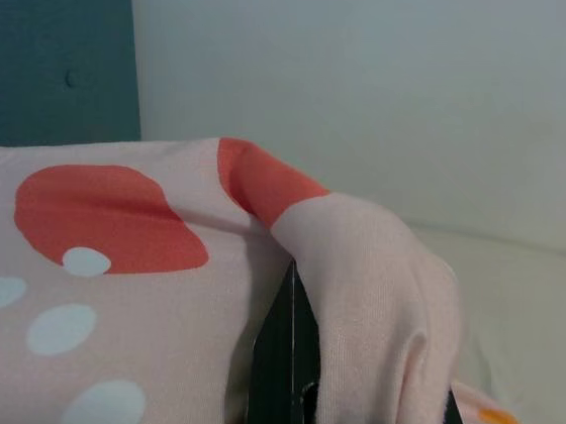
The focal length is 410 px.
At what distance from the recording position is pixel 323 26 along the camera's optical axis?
80.7 centimetres

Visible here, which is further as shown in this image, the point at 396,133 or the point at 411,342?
the point at 396,133

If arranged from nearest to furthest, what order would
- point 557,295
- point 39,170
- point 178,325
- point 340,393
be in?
point 340,393 < point 178,325 < point 39,170 < point 557,295

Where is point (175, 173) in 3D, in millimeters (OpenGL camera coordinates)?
(-33, 12, -127)

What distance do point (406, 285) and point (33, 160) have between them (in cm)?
11.6

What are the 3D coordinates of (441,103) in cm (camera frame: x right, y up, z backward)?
(32.9, 22.6, -84.2)

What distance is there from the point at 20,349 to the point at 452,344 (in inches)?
3.06

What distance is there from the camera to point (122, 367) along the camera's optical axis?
7.7cm

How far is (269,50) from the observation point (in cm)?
83.2

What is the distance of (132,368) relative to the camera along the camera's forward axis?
7.8 centimetres

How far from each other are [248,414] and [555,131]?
1.00 metres

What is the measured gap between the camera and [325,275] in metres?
0.08

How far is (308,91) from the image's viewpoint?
0.85 m

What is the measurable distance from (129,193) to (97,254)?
2.2cm

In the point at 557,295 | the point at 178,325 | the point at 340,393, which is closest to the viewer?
the point at 340,393

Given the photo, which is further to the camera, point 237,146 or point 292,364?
point 237,146

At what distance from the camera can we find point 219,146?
0.448ft

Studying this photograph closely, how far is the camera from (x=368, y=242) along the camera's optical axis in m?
0.08

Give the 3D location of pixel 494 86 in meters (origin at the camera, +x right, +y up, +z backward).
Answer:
(0.433, 0.257, -0.823)

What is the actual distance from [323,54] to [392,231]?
0.80 m

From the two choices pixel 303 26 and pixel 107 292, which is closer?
pixel 107 292

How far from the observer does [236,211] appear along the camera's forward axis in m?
0.12
